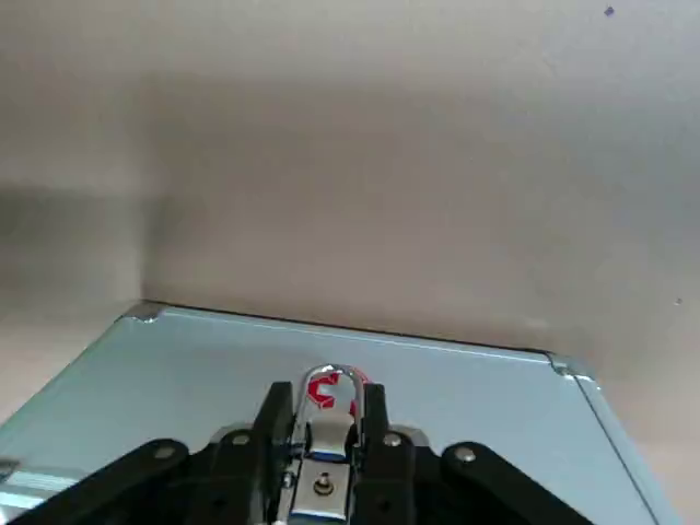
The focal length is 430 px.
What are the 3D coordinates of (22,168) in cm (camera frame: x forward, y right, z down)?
(21.3, -16.7, -5.0)

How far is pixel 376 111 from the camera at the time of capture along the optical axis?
0.185 m

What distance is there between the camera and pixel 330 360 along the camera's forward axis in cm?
20.1

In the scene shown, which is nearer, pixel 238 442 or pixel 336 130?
pixel 238 442

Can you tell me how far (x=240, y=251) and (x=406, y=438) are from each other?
0.142 m

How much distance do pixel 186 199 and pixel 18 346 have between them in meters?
0.161

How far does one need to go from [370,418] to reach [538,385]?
0.112 meters

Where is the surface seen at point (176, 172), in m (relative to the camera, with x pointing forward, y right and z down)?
(0.206, -0.085, -0.047)

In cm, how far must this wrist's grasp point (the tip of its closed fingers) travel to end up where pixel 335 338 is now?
6.3

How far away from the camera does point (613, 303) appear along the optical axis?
0.697ft

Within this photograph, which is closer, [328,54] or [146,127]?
[328,54]

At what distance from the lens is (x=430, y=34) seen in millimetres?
171

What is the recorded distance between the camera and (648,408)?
0.779 feet

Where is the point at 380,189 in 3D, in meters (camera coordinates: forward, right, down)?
(0.200, 0.013, -0.037)

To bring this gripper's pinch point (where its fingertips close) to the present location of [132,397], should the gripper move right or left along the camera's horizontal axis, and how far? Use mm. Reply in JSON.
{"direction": "left", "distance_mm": 80}

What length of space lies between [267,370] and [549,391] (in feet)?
0.426

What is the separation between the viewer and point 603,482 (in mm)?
151

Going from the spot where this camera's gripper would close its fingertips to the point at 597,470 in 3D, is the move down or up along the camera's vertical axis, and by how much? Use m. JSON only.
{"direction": "down", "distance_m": 0.024}

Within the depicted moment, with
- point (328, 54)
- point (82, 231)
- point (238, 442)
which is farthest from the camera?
point (82, 231)

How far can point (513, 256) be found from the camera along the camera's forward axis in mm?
207

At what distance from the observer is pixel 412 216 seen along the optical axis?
0.204m

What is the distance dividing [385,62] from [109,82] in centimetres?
12.5

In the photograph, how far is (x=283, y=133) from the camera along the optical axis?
0.193m

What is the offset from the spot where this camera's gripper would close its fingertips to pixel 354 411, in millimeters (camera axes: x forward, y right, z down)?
(3, 9, 3)

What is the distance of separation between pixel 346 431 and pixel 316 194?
0.109m

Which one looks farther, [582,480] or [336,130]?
[336,130]

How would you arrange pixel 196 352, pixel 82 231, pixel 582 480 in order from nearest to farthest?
pixel 582 480, pixel 196 352, pixel 82 231
